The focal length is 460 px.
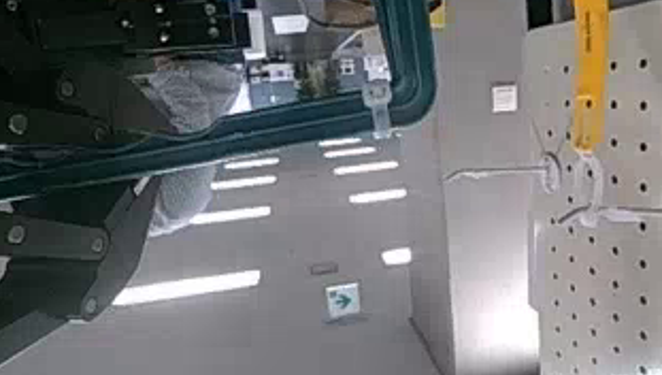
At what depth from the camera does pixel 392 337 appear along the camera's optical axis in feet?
10.246

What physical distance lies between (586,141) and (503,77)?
202.9cm

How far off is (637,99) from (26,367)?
3918 mm

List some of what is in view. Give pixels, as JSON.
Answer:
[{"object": "handle", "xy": [401, 33]}]

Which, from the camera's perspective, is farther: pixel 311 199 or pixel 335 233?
pixel 311 199

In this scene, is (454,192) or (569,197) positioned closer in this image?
(569,197)

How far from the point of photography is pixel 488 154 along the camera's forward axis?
2.217m

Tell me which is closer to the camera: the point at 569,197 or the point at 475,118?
the point at 569,197

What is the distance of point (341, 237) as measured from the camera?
3.805 m

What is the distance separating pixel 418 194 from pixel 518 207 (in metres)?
0.643

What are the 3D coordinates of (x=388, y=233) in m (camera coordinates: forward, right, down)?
(3.811, 0.480, 0.375)

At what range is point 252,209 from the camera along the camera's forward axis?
13.303 ft

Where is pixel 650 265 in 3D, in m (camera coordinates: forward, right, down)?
(0.314, 0.228, 0.056)

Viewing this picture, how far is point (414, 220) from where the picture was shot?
9.383ft

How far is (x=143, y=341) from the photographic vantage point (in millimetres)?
3319

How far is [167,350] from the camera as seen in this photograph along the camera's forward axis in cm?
325.6

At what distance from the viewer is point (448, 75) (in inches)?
81.73

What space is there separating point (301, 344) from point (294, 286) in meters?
0.475
